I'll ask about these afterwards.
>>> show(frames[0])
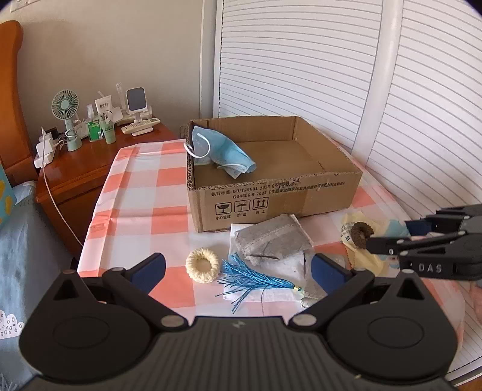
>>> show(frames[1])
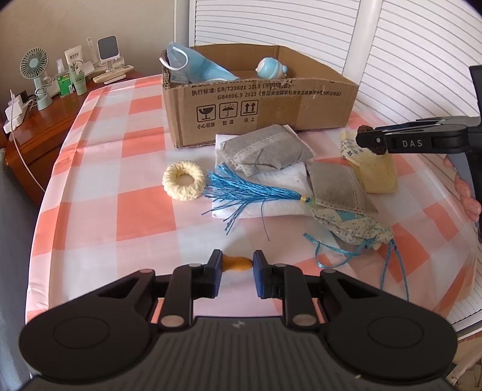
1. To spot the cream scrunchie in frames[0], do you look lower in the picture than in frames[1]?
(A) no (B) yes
B
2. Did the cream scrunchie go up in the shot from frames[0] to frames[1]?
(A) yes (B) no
A
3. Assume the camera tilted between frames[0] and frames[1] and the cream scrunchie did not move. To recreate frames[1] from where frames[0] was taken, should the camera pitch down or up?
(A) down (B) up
A
